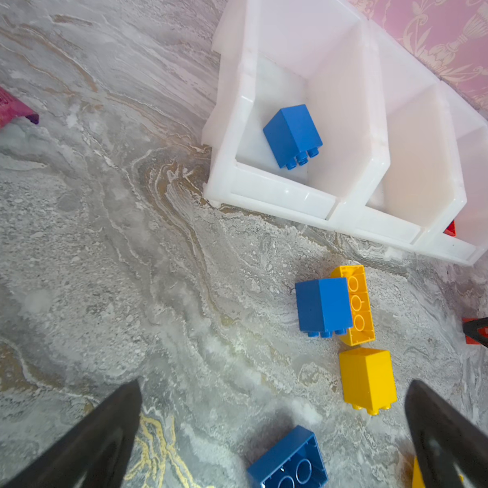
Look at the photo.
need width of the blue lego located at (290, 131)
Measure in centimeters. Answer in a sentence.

Width-wise, the blue lego located at (290, 131) comes in at 4.3 centimeters.

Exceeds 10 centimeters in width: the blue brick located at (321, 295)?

no

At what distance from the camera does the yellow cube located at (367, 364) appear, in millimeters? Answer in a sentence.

From the lens, the yellow cube located at (367, 364) is about 224 millimeters away.

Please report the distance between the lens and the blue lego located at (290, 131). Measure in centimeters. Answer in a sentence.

The distance from the camera to the blue lego located at (290, 131) is 23.1 centimeters.

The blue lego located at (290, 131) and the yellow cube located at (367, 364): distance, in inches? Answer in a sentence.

The segment joining the blue lego located at (290, 131) and the yellow cube located at (367, 364) has a length of 7.6 inches.

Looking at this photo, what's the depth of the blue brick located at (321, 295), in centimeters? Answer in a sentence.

Seen from the camera, the blue brick located at (321, 295) lies at a depth of 21.5 centimeters.

